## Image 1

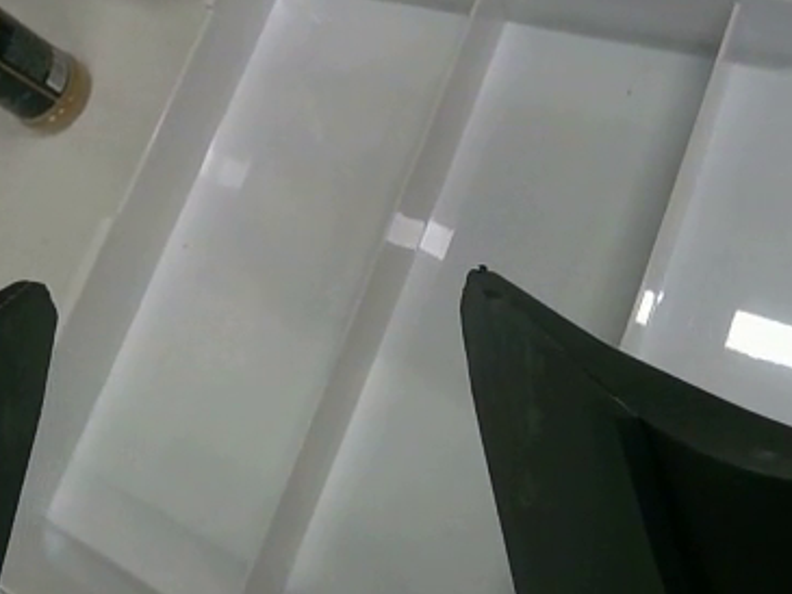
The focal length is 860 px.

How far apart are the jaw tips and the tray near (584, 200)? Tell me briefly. The Euclidean distance from the gripper fingertips to the tray near (584, 200) is 17.6 centimeters.
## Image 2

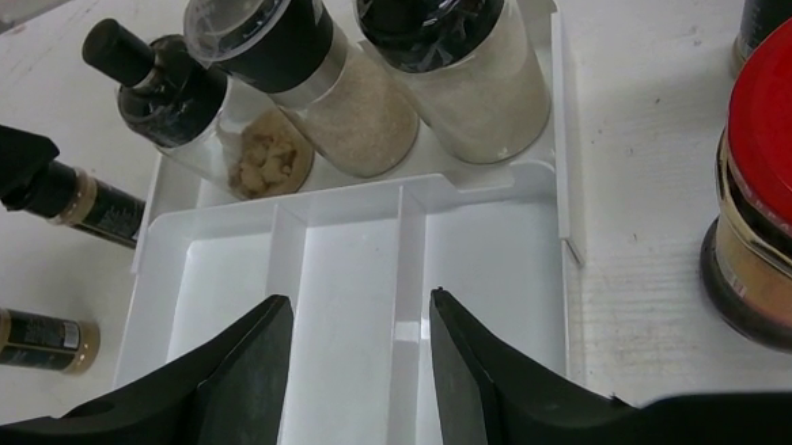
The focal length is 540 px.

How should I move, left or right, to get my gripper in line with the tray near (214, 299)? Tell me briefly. Compared with the jaws, the tray near (214, 299) is off to the left.
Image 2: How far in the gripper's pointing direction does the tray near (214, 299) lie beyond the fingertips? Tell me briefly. Looking down the gripper's axis, the fingertips are behind the tray near (214, 299) by 11.4 centimeters.
